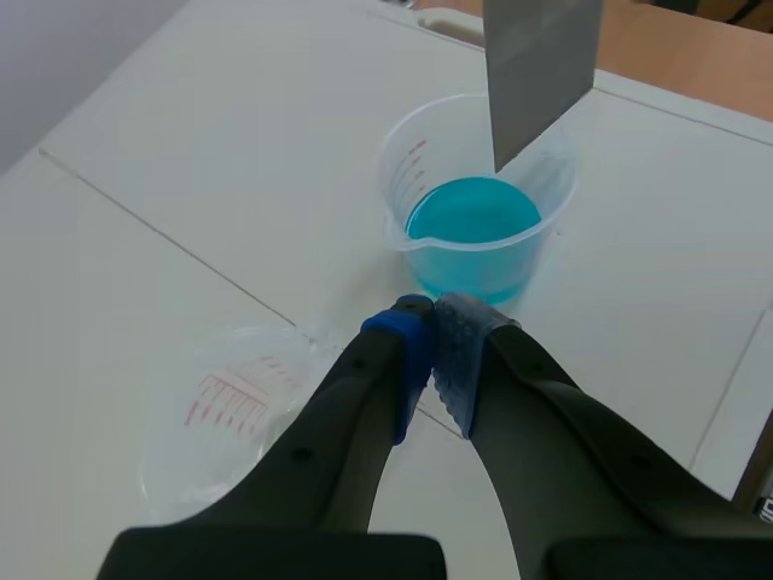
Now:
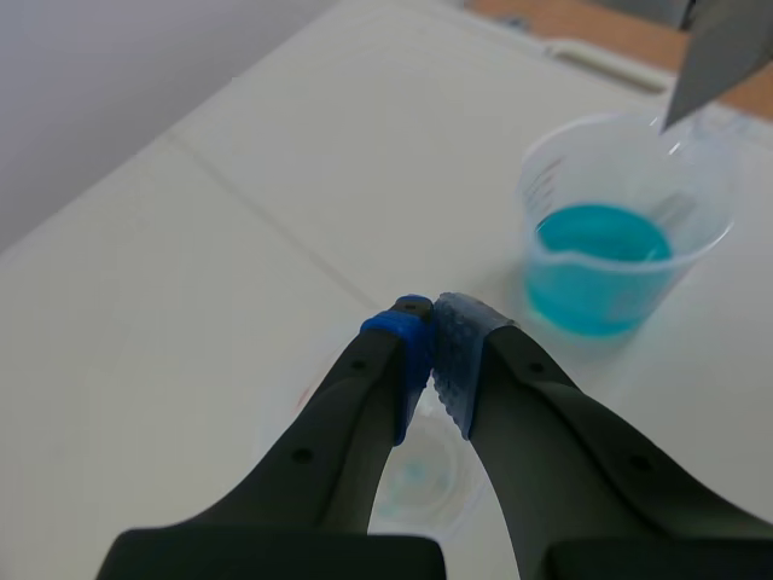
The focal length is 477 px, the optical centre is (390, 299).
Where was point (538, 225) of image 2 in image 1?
[415, 206]
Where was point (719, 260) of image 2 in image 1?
[591, 216]
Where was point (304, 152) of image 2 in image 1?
[187, 155]
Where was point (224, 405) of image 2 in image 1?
[134, 429]
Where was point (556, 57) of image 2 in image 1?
[429, 26]
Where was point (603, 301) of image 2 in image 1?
[478, 275]
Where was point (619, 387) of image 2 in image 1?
hidden
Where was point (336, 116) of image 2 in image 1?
[216, 112]
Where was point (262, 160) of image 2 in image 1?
[144, 168]
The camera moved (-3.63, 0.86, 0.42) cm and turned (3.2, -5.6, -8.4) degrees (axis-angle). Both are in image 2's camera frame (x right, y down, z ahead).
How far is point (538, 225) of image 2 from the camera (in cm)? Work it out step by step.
Match in image 1: (415, 206)
Lens distortion: small
Corrected for the turn = (415, 206) rotated by (-3.2, 5.6, 8.4) degrees = (473, 240)
Disparity in x = 473 - 538 = -65 px
Pixels from centre = 473 - 390 = 83 px
Depth = (focal length × move right - pixels from centre × move ahead) / disparity = (477 × (-3.63) - 83 × 0.42) / (-65) = (-1731.51 - 34.86) / (-65) = -1766.37 / (-65) = 27.2 cm
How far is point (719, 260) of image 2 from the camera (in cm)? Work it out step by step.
Match in image 1: (591, 216)
Lens distortion: small
Corrected for the turn = (591, 216) rotated by (-3.2, 5.6, 8.4) degrees = (655, 275)
Disparity in x = 655 - 719 = -64 px
Pixels from centre = 655 - 390 = 265 px
Depth = (focal length × move right - pixels from centre × move ahead) / disparity = (477 × (-3.63) - 265 × 0.42) / (-64) = (-1731.51 - 111.3) / (-64) = -1842.81 / (-64) = 28.8 cm
